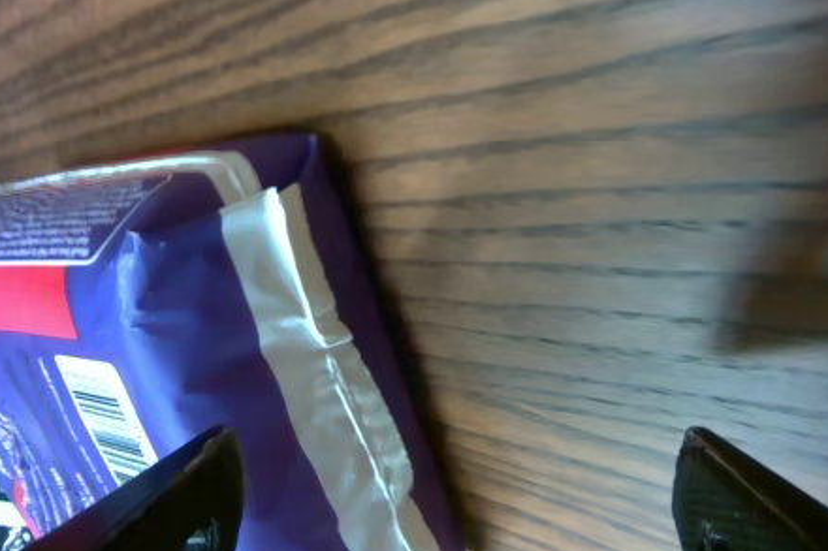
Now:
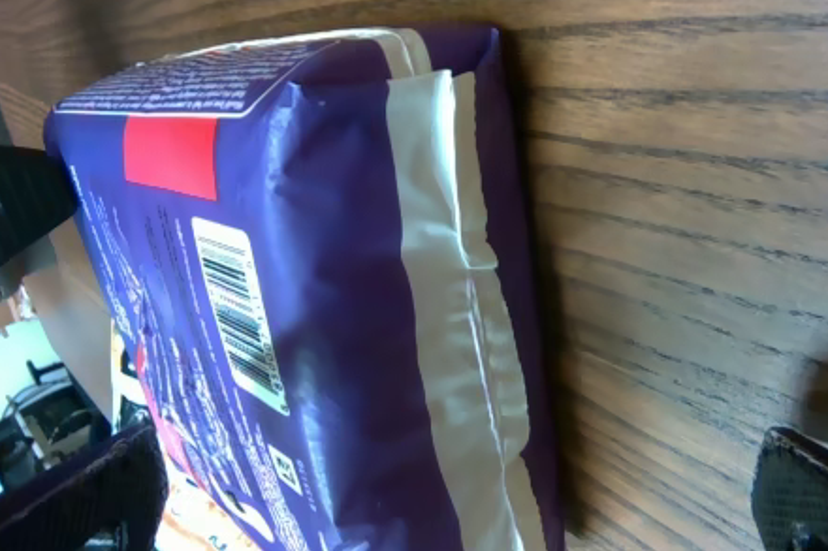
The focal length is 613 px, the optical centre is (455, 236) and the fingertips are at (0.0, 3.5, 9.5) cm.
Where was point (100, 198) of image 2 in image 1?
out of view
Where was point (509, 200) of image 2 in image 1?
[351, 273]
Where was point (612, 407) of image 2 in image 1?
[491, 429]
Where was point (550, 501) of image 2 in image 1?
[445, 528]
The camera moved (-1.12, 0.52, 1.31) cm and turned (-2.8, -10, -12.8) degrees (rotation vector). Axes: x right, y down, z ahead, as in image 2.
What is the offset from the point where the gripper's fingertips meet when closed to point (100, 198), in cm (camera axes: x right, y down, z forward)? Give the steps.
Same point in image 1: out of view, so can't triangulate
Depth by eye: about 13.6 cm
Right of the camera = (x - centre x) * depth / focal length = (100 - 455) * 13.6 / 613 = -7.9 cm
Down from the camera = (y - centre y) * depth / focal length = (198 - 236) * 13.6 / 613 = -0.8 cm
From the fingertips = (right, down, depth) - fingertips = (-7.9, -0.8, 13.6) - (0.0, 3.5, 9.5) = (-7.9, -4.3, 4.1) cm
Would closing now pinch that exact spot? no
